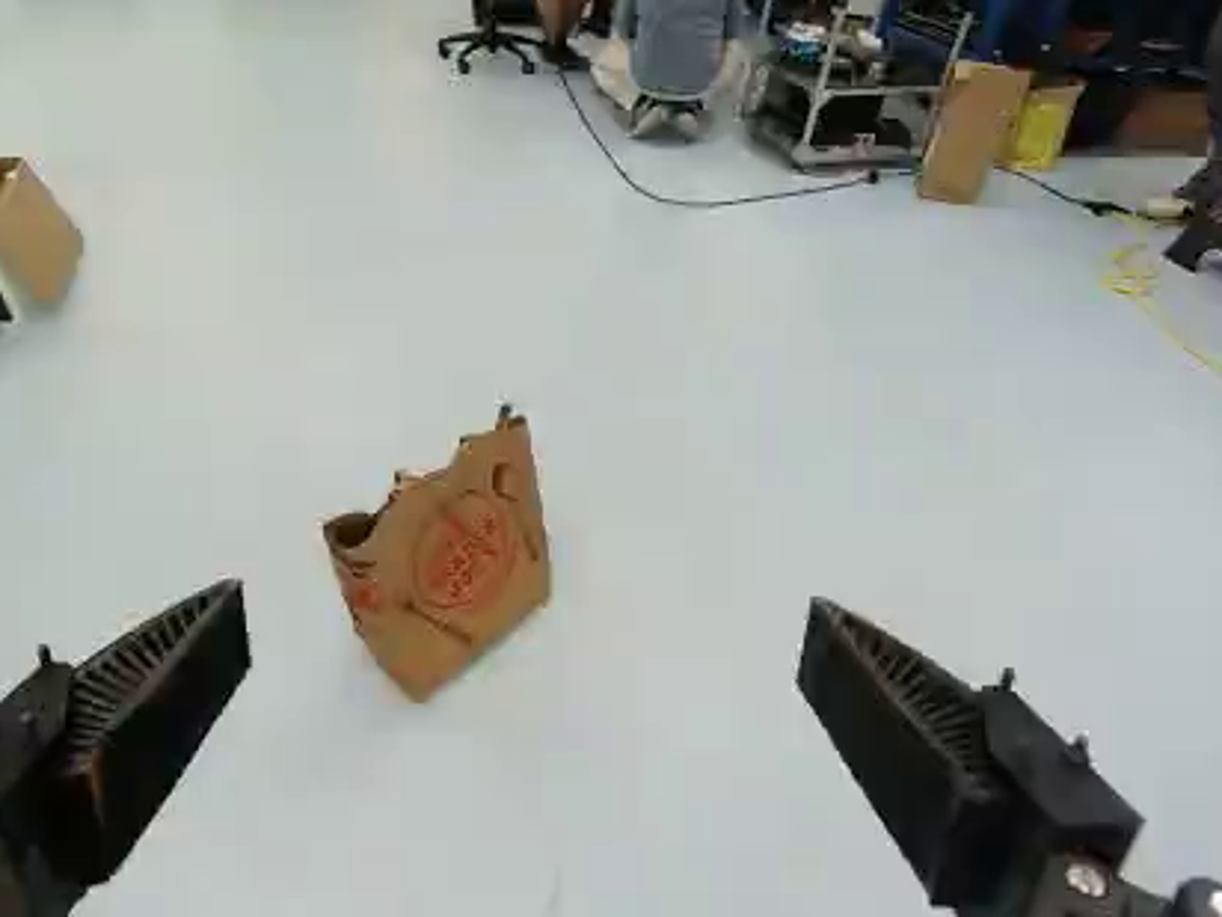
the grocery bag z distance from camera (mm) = 1015
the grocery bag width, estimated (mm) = 345
